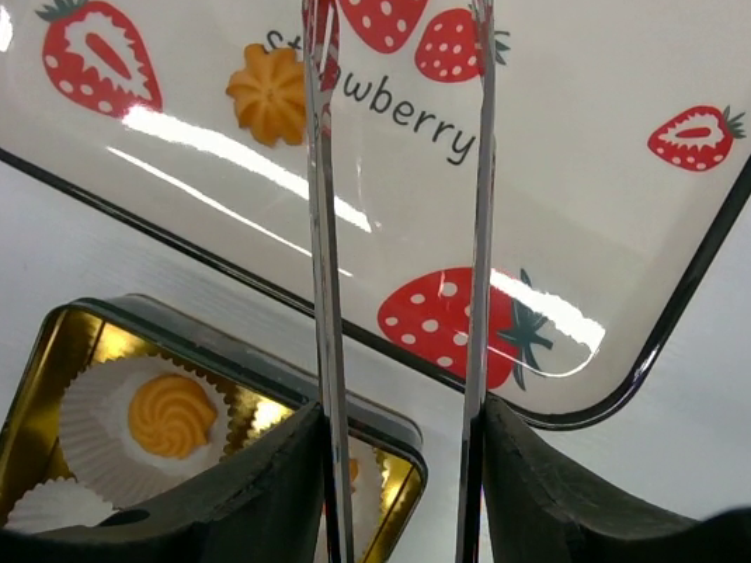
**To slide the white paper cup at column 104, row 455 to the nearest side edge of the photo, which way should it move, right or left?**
left

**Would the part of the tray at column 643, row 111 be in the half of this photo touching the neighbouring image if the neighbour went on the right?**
yes

